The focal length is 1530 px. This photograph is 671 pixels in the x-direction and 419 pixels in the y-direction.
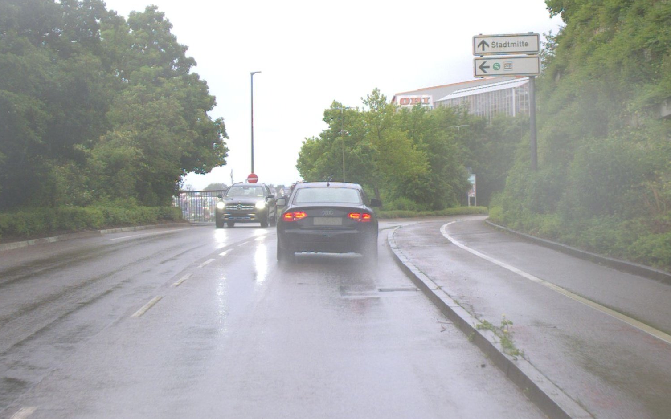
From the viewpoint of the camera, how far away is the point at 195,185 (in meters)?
63.9

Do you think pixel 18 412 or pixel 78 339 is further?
pixel 78 339

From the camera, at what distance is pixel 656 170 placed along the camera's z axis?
24.5m

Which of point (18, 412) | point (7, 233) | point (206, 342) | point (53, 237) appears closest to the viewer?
point (18, 412)

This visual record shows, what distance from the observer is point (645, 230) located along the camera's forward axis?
2113 centimetres

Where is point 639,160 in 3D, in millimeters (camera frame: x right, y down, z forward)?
(4846, -785, 24440)

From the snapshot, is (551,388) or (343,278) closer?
(551,388)

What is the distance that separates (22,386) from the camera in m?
10.8

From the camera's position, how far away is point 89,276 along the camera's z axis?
22.0 meters

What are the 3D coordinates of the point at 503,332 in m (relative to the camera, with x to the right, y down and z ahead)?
(1.47, 1.07, 13.43)

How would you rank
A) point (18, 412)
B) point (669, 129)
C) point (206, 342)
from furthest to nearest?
point (669, 129) > point (206, 342) > point (18, 412)

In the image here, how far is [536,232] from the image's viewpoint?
105ft

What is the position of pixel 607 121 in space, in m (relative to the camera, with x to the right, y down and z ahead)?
(5.46, -1.76, 30.70)

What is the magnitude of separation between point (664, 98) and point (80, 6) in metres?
18.0

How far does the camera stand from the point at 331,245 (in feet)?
83.1

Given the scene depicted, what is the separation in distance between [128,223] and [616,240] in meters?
24.8

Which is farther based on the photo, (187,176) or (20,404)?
(187,176)

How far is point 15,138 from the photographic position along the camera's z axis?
116 feet

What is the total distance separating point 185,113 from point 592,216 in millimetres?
31907

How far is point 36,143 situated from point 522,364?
83.3 ft

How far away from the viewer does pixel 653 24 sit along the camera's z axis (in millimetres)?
29727

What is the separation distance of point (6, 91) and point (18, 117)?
1498 mm

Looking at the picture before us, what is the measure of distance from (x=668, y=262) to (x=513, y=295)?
3.39m
